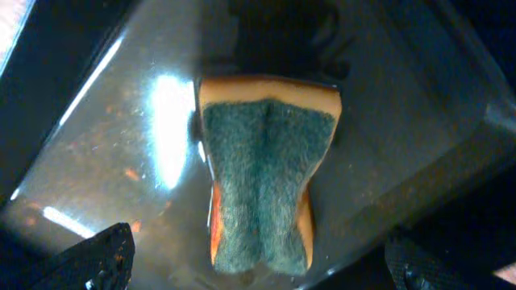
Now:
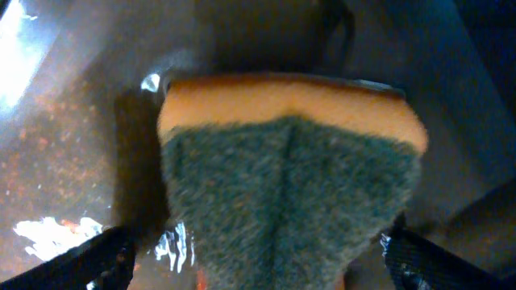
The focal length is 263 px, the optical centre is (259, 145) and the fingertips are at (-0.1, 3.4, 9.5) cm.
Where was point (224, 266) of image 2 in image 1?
[231, 182]
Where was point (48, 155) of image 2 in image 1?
[122, 124]
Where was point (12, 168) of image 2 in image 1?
[99, 132]
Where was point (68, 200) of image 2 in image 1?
[131, 155]
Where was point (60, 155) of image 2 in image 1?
[129, 123]
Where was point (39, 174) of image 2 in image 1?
[115, 136]
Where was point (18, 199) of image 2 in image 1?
[100, 153]
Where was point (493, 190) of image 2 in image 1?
[408, 145]
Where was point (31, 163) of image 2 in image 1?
[111, 129]
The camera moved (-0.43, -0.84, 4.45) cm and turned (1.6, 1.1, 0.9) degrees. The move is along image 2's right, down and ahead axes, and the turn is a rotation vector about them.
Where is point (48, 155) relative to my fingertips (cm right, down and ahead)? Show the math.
In image 1: (122, 124)
Lens distortion: small
With the camera's turn undone = (122, 124) rotated by (-1.6, -1.1, -0.9) degrees = (116, 133)
Shift in x = 116 - 48 = 68 px
Pixels from centre = 116 - 259 = -143 px
Depth = (focal length * move right - pixels from centre * move ahead) / shift = (263 * (-0.43) - (-143) * 4.45) / 68 = (-113.09 - (-636.35)) / 68 = 523.26 / 68 = 7.7 cm
Right of the camera = (x - centre x) * depth / focal length = (48 - 259) * 7.7 / 263 = -6.2 cm
Down from the camera = (y - centre y) * depth / focal length = (155 - 145) * 7.7 / 263 = 0.3 cm
Offset = (right, down, depth) - fingertips = (-6.2, 0.3, 7.7) - (-0.1, 3.4, 9.5) = (-6.1, -3.1, -1.8) cm
Would closing now pinch that exact spot? no
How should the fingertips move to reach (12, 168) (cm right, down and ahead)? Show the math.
In image 1: (99, 132)
Lens distortion: small
With the camera's turn undone = (99, 132) rotated by (-1.6, -1.1, -0.9) degrees = (92, 142)
Shift in x = 92 - 12 = 80 px
Pixels from centre = 92 - 259 = -167 px
Depth = (focal length * move right - pixels from centre * move ahead) / shift = (263 * (-0.43) - (-167) * 4.45) / 80 = (-113.09 - (-743.15)) / 80 = 630.06 / 80 = 7.9 cm
Right of the camera = (x - centre x) * depth / focal length = (12 - 259) * 7.9 / 263 = -7.4 cm
Down from the camera = (y - centre y) * depth / focal length = (168 - 145) * 7.9 / 263 = 0.7 cm
Offset = (right, down, depth) - fingertips = (-7.4, 0.7, 7.9) - (-0.1, 3.4, 9.5) = (-7.3, -2.7, -1.6) cm
Would closing now pinch that exact spot? no
